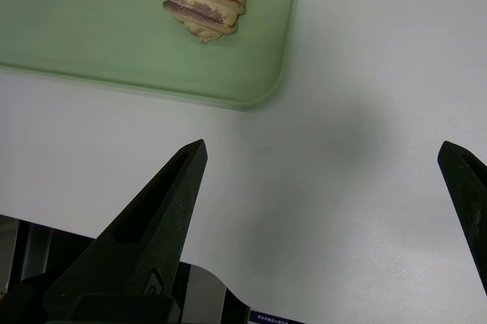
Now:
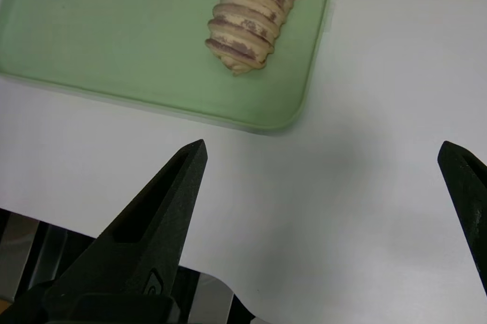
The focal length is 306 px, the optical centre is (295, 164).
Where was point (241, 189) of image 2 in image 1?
[222, 173]
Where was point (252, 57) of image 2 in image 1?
[219, 21]
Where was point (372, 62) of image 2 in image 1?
[360, 16]
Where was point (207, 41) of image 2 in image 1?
[165, 4]
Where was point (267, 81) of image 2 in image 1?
[241, 48]
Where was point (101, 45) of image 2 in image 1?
[46, 18]
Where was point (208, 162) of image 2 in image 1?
hidden
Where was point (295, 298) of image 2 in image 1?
[290, 285]
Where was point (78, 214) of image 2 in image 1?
[50, 211]
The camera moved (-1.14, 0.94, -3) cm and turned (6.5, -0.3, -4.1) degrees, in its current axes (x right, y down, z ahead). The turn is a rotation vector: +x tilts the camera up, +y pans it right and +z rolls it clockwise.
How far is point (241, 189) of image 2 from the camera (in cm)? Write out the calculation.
Same point in image 1: (222, 173)
Lens distortion: small
With the camera's turn undone = (222, 173) rotated by (-6.5, 0.3, 4.1) degrees = (221, 203)
Disparity in x = 221 - 241 = -20 px
Pixels from centre = 221 - 295 = -74 px
Depth = (focal length × move right - pixels from centre × move ahead) / disparity = (306 × (-1.14) - (-74) × (-3)) / (-20) = (-348.84 - 222) / (-20) = -570.84 / (-20) = 28.5 cm
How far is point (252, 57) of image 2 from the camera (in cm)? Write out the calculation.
Same point in image 1: (219, 21)
Lens distortion: small
With the camera's turn undone = (219, 21) rotated by (-6.5, 0.3, 4.1) degrees = (233, 57)
Disparity in x = 233 - 252 = -19 px
Pixels from centre = 233 - 295 = -62 px
Depth = (focal length × move right - pixels from centre × move ahead) / disparity = (306 × (-1.14) - (-62) × (-3)) / (-19) = (-348.84 - 186) / (-19) = -534.84 / (-19) = 28.1 cm
